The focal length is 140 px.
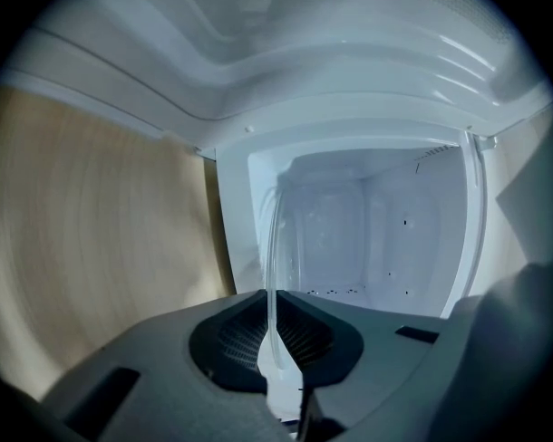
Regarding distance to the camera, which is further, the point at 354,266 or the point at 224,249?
the point at 354,266

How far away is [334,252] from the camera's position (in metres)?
0.329

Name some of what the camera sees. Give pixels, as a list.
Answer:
- plate (273,257)

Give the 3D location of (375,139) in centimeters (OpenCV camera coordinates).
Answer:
(6.7, -5.5, 7.3)

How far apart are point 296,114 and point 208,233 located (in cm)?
11.0

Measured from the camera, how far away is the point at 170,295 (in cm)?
7.1

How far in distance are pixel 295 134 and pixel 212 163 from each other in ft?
0.269

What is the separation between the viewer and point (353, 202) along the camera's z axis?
30.1 cm

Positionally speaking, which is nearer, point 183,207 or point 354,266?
point 183,207

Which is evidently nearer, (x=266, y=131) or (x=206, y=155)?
(x=266, y=131)

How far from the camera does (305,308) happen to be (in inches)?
2.84

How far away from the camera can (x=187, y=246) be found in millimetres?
90

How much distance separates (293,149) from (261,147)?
0.080 ft

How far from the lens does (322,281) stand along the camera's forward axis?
341 millimetres

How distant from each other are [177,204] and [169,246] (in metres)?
0.030

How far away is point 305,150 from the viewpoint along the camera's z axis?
100mm

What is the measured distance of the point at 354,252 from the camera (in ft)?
1.022

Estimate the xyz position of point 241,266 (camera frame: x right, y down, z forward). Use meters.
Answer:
(-0.029, 0.038, 0.108)
